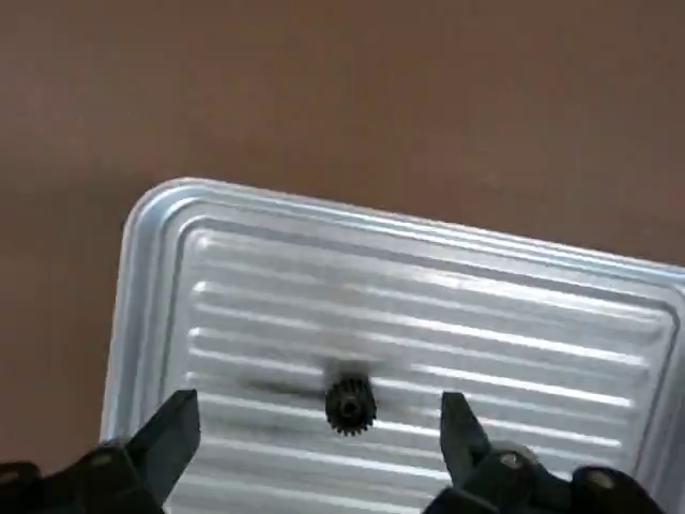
Against the tray near [253, 291], is the small dark toothed gear down or up in the picture? Down.
Is the measured width of the small dark toothed gear below 40 millimetres? Yes.
